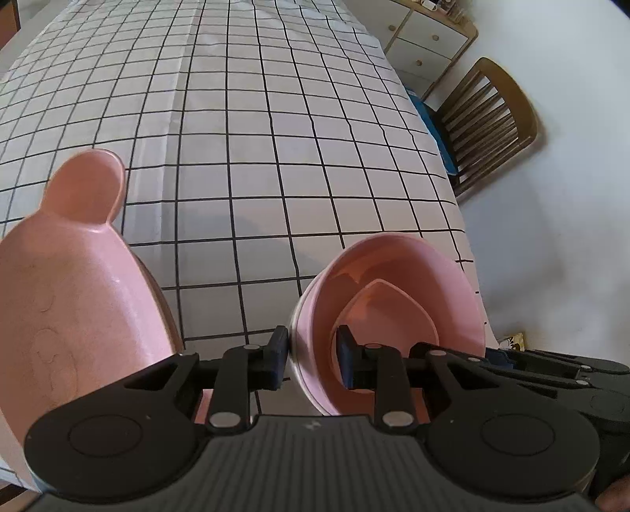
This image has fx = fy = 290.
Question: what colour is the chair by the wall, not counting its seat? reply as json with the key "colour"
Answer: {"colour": "brown"}

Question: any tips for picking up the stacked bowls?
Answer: grip the rim gently and keep them level

Question: Please tell me whether the surface at x=375, y=31 or the surface at x=234, y=132 is farther from the camera.
Answer: the surface at x=375, y=31

Question: Does the pink bowl at x=398, y=276 or the surface at x=269, y=17 sit farther from the camera?
Answer: the surface at x=269, y=17

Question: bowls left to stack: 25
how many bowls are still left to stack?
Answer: 25 bowls

Question: Depth check: which is nearer the camera, the surface at x=564, y=247 or the surface at x=420, y=84?
Answer: the surface at x=564, y=247

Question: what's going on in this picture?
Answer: a black gripper is at a stack of pink bowls on a table with a checked cloth, with a pink dish to the left and a wooden chair by the wall.

